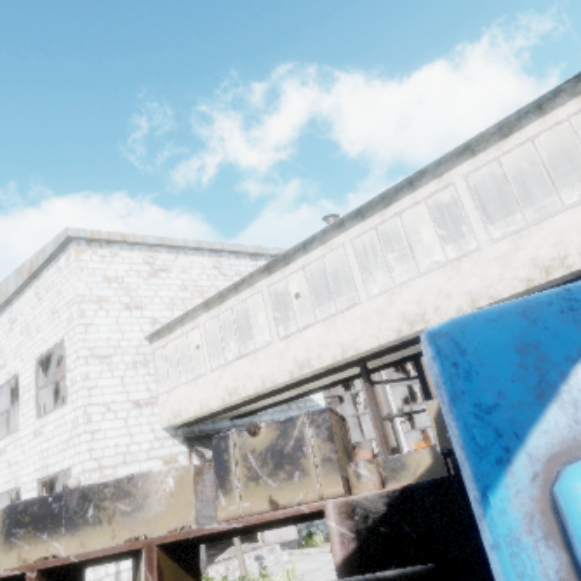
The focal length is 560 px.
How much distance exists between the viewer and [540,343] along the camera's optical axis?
3.56 meters

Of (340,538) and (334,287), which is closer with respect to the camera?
(340,538)

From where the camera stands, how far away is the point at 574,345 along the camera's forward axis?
11.5 feet

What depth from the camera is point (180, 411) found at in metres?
18.5

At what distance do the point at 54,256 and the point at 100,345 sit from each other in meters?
4.09

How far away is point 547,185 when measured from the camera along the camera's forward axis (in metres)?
13.5

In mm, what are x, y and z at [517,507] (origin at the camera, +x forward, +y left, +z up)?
(3381, -1222, -1127)

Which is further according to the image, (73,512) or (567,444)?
(73,512)

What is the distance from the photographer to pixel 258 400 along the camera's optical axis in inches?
680

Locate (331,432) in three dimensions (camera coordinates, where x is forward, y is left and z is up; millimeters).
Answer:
(6154, -395, -1382)

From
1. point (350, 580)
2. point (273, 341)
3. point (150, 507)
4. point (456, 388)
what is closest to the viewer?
point (456, 388)

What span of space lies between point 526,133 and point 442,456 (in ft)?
23.6

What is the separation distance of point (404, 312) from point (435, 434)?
7109mm

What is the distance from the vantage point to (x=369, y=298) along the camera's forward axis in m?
13.0

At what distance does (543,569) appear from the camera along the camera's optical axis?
10.7ft

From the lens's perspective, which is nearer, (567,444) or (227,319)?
(567,444)

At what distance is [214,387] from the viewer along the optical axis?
56.5 ft

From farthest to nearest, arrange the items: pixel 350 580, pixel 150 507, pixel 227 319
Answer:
pixel 227 319 > pixel 150 507 > pixel 350 580

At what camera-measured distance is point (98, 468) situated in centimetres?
1755

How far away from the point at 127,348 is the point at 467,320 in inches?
670

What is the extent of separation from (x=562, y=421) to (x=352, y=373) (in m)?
13.3

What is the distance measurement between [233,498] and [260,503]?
30cm

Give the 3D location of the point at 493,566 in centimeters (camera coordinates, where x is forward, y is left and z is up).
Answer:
(356, -113, -150)
